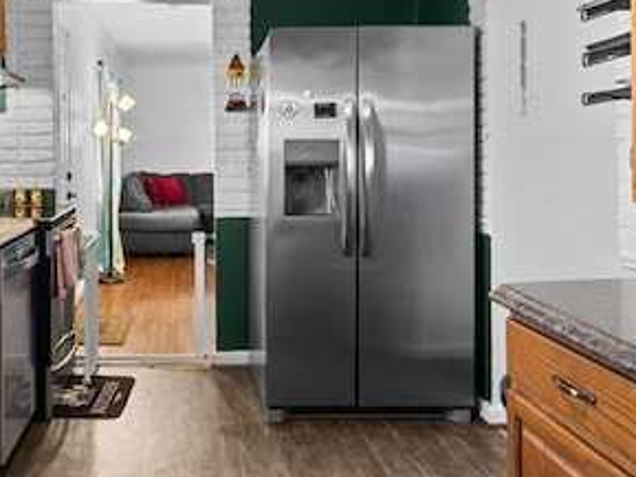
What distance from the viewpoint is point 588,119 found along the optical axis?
3983mm

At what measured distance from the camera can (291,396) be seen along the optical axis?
4.10 m

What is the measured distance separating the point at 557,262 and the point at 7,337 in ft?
7.95

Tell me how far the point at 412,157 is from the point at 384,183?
0.57 ft

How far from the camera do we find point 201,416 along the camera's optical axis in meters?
4.10

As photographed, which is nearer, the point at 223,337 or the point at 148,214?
the point at 223,337

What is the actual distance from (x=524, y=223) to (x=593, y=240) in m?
0.29

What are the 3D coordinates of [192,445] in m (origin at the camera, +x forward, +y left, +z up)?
(3.70, 0.52, -0.85)

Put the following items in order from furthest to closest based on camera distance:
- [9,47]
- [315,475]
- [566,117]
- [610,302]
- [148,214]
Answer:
[148,214] → [9,47] → [566,117] → [315,475] → [610,302]

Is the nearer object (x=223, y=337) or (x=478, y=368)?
(x=478, y=368)

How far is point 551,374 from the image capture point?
1.76m

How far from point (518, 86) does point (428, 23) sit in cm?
101

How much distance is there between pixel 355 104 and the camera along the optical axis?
398cm

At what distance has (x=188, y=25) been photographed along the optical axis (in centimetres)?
824

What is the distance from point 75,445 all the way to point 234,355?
1583 millimetres

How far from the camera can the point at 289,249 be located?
4.05 meters

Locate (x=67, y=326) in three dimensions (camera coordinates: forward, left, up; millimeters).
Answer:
(4214, 1201, -423)

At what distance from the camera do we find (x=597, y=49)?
2657mm

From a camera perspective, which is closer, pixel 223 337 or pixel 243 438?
pixel 243 438

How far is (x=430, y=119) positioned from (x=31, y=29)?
2309 mm

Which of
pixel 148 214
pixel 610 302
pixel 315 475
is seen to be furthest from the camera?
pixel 148 214

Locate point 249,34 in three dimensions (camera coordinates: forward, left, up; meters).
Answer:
(4.97, 0.38, 1.15)

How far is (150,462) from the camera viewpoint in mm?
3468
